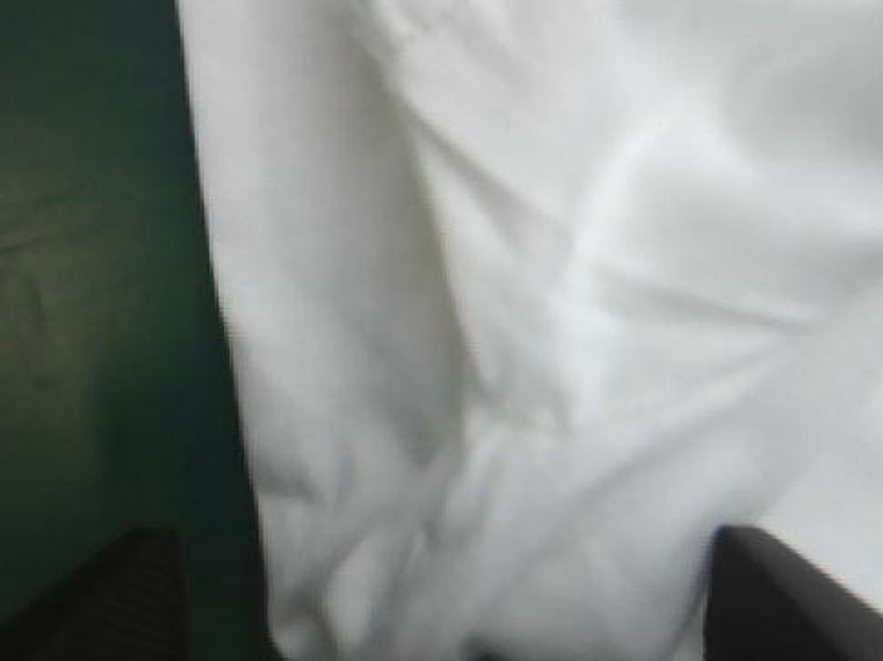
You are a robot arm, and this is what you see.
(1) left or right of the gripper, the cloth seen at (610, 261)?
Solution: right
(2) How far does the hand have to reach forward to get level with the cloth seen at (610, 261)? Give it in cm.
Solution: 1.5cm
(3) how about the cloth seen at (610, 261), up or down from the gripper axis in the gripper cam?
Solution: up
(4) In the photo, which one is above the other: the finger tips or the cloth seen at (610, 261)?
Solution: the cloth seen at (610, 261)
